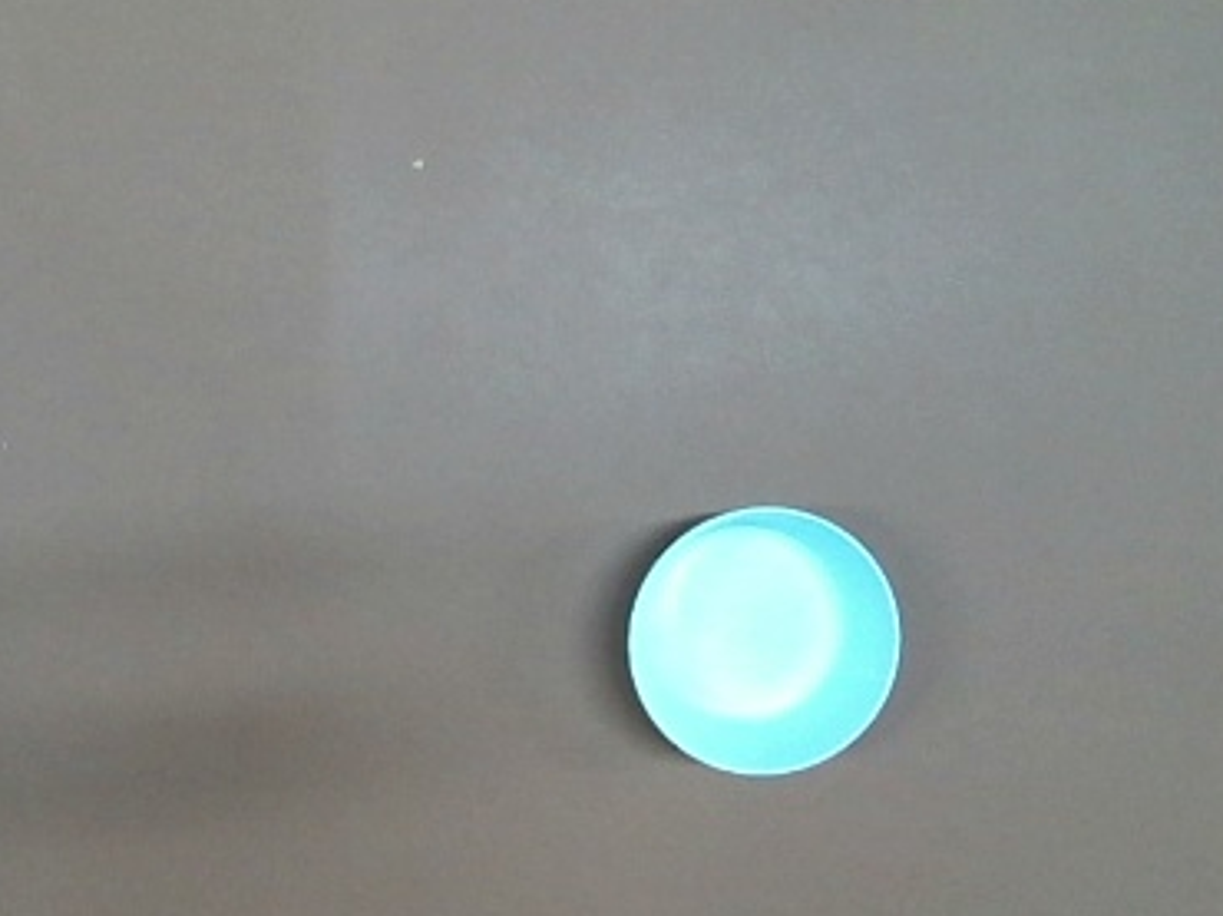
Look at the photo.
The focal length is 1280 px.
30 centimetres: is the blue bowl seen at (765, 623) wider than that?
No.

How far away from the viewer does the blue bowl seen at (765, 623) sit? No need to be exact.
Roughly 59 centimetres from the viewpoint.

